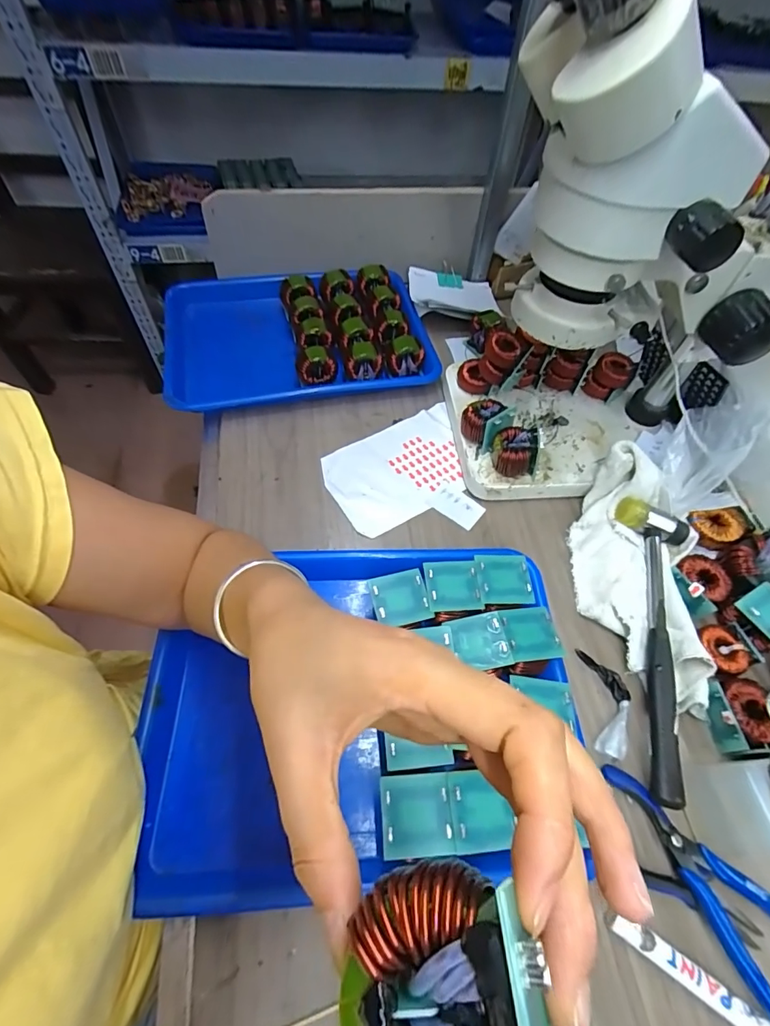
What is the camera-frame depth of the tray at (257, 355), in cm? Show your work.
Edge pixels: (164, 360), (431, 341)
Actual span across the line of sight ≈ 34.9 cm
Apparent span = √((431 - 164)² + (360 - 341)²) = 268 px
Focal length ≈ 450 px
Distance from the camera = focal length · actual span / apparent span = 450 · 34.9 / 268 = 58.6 cm
